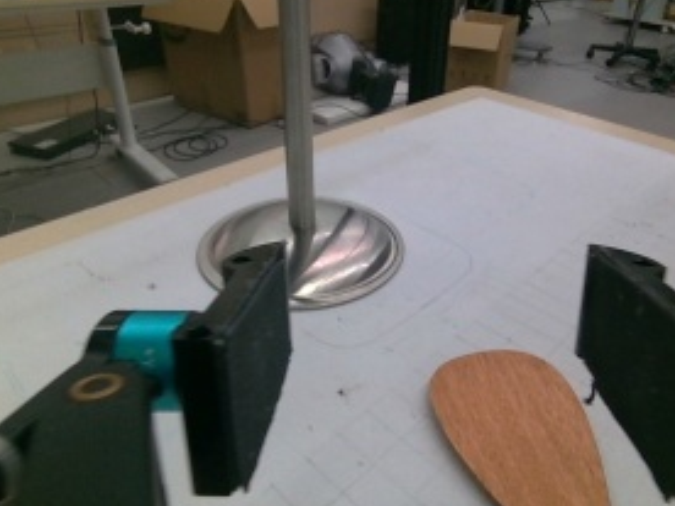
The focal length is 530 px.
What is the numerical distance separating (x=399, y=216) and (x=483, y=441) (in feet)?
0.744

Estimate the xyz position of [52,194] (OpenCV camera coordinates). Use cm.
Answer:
(-94.4, -19.6, 185.5)

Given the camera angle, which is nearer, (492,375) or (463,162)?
(492,375)

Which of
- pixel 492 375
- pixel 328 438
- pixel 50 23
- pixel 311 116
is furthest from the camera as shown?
pixel 50 23

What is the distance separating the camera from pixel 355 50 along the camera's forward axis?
8.761ft

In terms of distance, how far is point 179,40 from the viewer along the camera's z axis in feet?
7.958

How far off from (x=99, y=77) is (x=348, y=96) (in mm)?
1183

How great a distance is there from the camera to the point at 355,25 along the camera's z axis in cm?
331.9

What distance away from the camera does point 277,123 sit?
8.071 ft

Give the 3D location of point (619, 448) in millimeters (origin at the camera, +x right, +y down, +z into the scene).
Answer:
(138, 96, 247)

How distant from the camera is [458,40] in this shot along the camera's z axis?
268.7 cm

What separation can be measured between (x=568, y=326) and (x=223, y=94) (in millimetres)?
2320

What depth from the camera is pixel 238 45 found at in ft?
7.215

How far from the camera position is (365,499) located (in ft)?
0.751

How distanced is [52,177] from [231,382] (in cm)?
216.1

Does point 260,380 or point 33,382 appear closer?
point 260,380

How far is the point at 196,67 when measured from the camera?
8.014 feet

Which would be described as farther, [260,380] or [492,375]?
[492,375]

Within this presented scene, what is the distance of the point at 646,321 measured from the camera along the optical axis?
0.255 feet

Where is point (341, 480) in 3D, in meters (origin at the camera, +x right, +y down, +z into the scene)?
(0.002, 0.102, 0.238)

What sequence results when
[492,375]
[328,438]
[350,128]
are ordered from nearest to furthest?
[328,438]
[492,375]
[350,128]

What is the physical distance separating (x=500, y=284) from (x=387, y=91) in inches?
93.55

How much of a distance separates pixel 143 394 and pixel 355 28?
3560mm
